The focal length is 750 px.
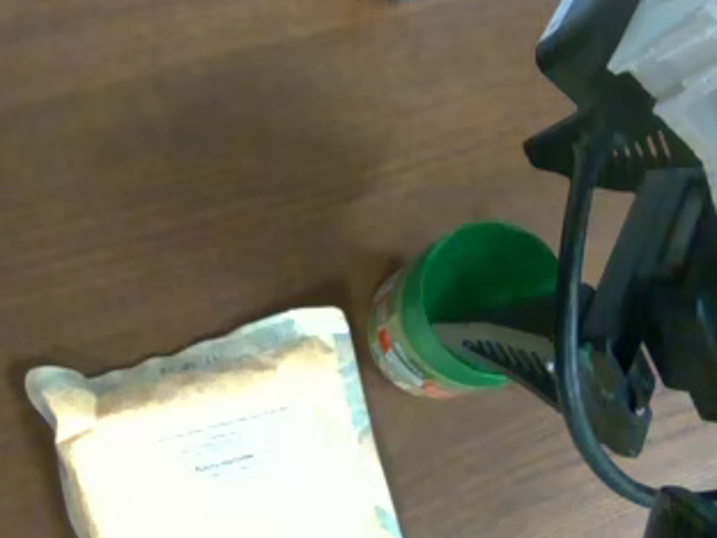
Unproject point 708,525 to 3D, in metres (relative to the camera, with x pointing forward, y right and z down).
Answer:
(0.087, 0.039, 0.028)

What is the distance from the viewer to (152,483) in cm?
31.0

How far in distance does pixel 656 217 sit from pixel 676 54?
0.178 ft

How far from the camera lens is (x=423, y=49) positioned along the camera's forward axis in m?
0.432

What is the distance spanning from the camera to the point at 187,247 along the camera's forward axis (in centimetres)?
36.6

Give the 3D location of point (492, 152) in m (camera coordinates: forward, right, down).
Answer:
(0.425, 0.073, -0.064)

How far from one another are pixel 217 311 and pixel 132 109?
0.380 ft

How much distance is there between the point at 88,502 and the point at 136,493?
0.066ft

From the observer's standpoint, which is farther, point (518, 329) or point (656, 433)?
point (656, 433)

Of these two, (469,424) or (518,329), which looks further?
(469,424)

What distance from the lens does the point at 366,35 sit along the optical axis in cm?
42.5

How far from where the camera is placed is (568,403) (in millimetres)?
223

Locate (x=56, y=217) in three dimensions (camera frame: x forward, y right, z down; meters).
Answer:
(0.353, -0.149, -0.025)

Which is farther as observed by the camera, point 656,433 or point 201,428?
point 656,433

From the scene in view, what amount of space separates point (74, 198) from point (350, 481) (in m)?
0.190

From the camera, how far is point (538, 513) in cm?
37.6

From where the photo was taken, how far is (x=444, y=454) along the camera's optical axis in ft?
1.220

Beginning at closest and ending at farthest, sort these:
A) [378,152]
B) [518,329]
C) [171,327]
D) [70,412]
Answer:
[518,329]
[70,412]
[171,327]
[378,152]

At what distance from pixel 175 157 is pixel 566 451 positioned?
0.248 meters

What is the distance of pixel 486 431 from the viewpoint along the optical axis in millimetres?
380

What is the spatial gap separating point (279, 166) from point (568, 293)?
0.206m

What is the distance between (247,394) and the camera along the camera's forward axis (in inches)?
13.06

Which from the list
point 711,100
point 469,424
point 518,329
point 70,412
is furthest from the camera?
point 469,424
